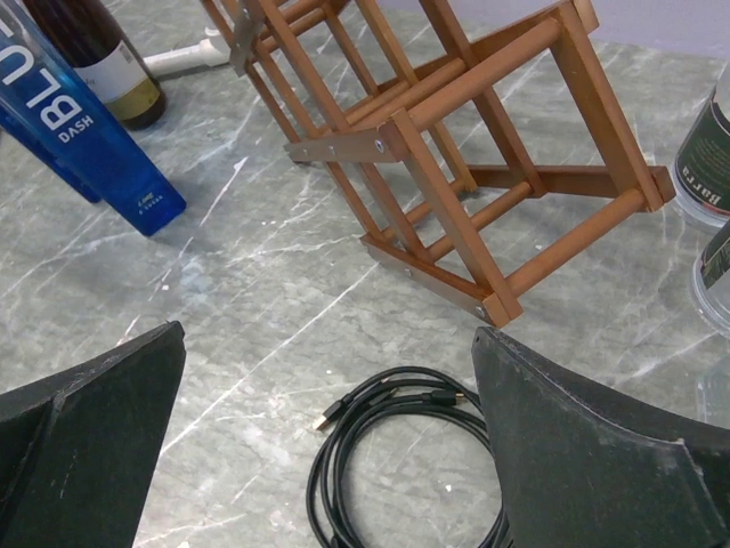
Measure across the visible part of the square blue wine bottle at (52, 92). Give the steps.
Real span ≈ 5.9 cm
Opposite edges: (23, 124), (72, 71)
Apparent span = √((72 - 23)² + (124 - 71)²) = 72 px
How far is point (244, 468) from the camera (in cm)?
41.2
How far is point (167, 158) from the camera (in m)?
0.600
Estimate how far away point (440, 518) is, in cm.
36.5
